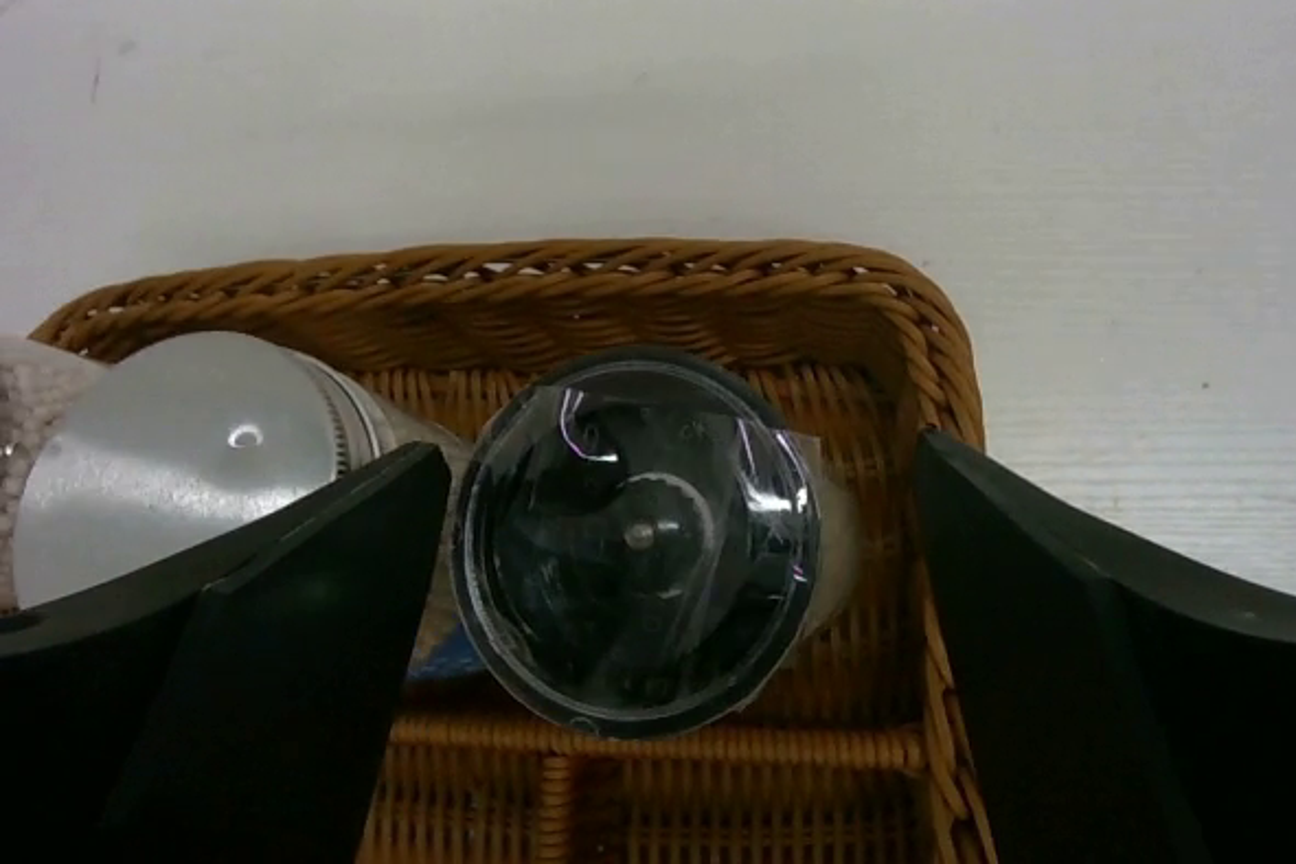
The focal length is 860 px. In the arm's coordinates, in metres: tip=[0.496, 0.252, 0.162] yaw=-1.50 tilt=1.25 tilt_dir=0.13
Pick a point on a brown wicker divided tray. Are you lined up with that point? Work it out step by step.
Brown wicker divided tray: pixel (865, 792)
Spot straight below the gripper: (677, 457)
Gap right in the image: about 0.026 m
Gap up in the image: about -0.065 m
Image right, in the arm's axes = (cos(yaw), sin(yaw)) = (cos(-1.50), sin(-1.50)) = (0.071, -0.997)
Image up, in the arm's axes = (-sin(yaw), cos(yaw)) = (0.997, 0.071)
Move = gap right * image right + gap up * image up = 0.026 * (0.071, -0.997) + (-0.065) * (0.997, 0.071) = (-0.063, -0.031) m
Target = tip + move = (0.496, 0.252) + (-0.063, -0.031) = (0.433, 0.221) m
Distance to move = sqrt((-0.063)^2 + (-0.031)^2) = 0.070 m
Lined up (within 0.02 m)? 0.070 >= 0.02, so no
